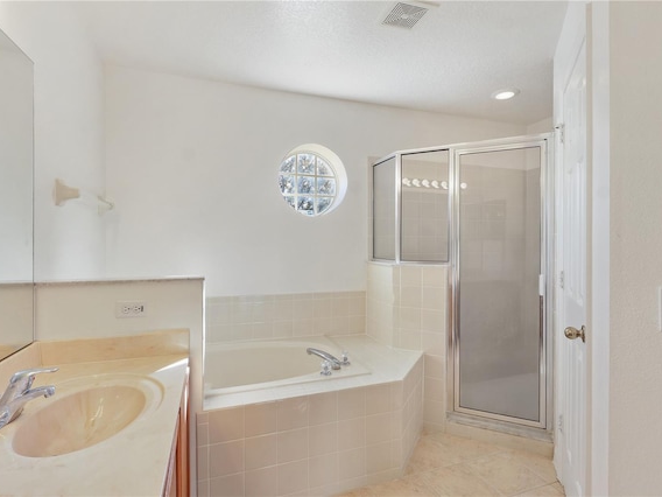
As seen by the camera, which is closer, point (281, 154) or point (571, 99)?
point (571, 99)

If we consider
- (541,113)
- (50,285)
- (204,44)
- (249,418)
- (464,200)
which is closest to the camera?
(50,285)

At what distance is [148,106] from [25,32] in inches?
47.2

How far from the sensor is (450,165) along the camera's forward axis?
2.57 m

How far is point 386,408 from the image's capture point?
6.25 ft

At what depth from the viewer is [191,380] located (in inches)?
61.3

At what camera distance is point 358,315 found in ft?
9.97

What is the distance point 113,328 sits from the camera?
1431 mm

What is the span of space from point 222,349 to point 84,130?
1.66 meters

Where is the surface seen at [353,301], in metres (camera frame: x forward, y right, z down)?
(3.03, 0.20, 0.47)

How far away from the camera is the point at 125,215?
248 centimetres

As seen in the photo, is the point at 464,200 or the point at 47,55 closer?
the point at 47,55

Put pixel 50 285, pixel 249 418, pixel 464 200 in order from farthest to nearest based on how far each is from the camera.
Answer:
pixel 464 200 > pixel 249 418 > pixel 50 285

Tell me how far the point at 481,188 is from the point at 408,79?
0.98 m

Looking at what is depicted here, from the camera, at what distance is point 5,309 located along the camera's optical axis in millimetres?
1148

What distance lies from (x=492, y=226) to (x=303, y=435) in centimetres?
188

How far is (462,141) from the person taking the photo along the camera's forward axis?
332 cm

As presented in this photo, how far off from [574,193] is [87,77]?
2707mm

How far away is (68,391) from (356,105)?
276 cm

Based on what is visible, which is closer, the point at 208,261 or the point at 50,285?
the point at 50,285

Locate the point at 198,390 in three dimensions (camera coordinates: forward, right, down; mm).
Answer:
(1582, -601, 646)

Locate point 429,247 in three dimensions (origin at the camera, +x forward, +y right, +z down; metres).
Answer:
(2.66, 0.77, 0.00)

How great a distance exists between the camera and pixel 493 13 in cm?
179
